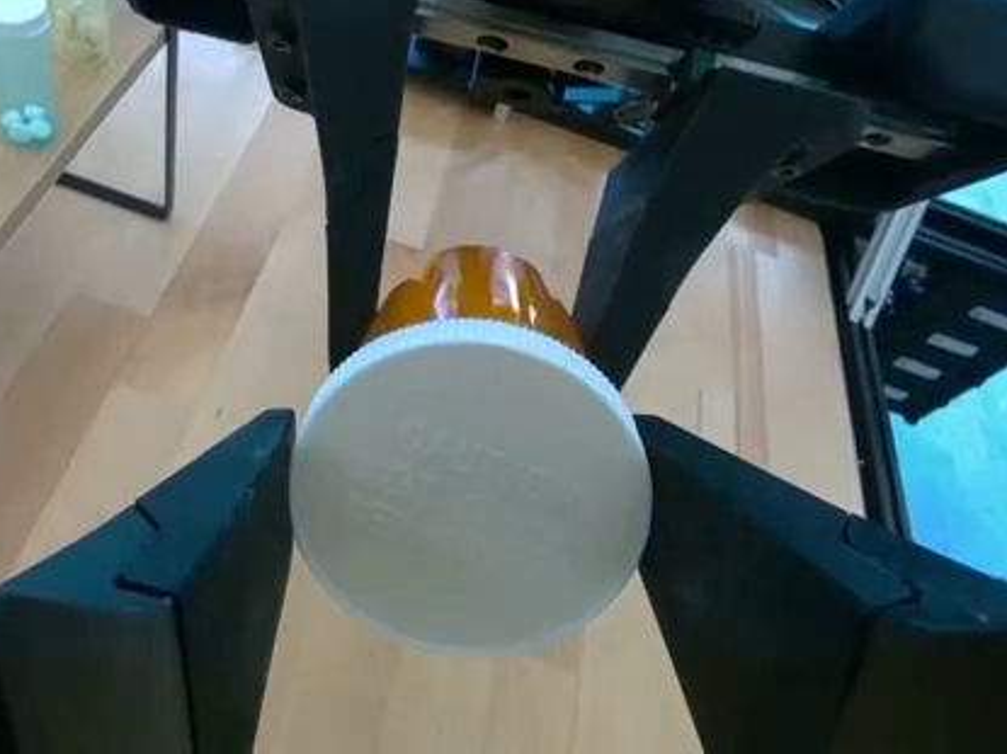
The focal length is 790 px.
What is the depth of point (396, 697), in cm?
37.4
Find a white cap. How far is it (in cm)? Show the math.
Location: (471, 478)
Edges: (471, 321), (471, 650)
Apparent size = 650 - 321 = 329 px
Actual size ~ 4.2 cm
Depth = focal length * actual size / apparent size = 790 * 4.2 / 329 = 10.1 cm
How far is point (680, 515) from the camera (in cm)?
9.0
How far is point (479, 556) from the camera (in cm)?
9.5
